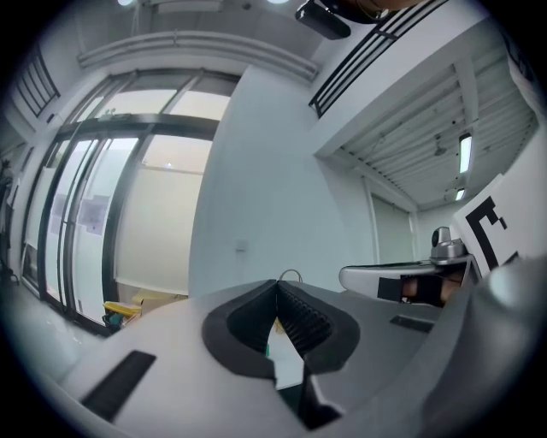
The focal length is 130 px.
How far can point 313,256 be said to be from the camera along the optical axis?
1196 mm

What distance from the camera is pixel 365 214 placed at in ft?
5.791

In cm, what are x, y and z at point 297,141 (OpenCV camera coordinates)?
(27.2, -96.2, 149.6)

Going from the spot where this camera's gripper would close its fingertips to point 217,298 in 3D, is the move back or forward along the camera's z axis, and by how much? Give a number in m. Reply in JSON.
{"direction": "back", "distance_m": 0.044}

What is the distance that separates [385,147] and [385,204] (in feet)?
5.335

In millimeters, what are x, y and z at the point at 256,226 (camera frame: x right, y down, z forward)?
(-154, 76, 1045)

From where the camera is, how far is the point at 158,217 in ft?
3.262

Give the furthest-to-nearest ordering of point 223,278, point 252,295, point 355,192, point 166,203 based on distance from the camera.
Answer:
point 355,192 → point 166,203 → point 223,278 → point 252,295

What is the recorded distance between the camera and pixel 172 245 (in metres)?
0.997

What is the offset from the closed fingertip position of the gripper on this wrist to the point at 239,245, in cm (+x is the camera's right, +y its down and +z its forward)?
(-28.1, 16.7, 83.8)

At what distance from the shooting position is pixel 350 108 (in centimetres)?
100.3

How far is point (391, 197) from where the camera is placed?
265.8 cm

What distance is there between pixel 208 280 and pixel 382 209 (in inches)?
136.14

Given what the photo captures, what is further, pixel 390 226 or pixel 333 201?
pixel 390 226

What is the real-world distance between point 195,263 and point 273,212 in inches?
29.08

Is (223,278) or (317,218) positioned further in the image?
(317,218)

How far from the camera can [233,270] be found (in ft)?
2.935

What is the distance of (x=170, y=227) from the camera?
3.362 feet

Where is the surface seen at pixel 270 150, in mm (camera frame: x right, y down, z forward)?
(-54, -704, 1285)

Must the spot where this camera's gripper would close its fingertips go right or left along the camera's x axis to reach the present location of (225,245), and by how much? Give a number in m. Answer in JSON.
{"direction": "left", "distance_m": 0.384}

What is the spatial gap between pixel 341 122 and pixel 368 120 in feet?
0.980

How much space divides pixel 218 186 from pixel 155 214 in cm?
74.0

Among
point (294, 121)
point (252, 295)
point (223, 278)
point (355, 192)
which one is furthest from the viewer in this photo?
point (355, 192)

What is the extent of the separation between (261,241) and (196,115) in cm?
193.6

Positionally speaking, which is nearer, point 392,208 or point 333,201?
point 333,201

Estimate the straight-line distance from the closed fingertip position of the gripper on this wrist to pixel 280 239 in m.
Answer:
1.003

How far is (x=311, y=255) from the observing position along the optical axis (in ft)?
3.904
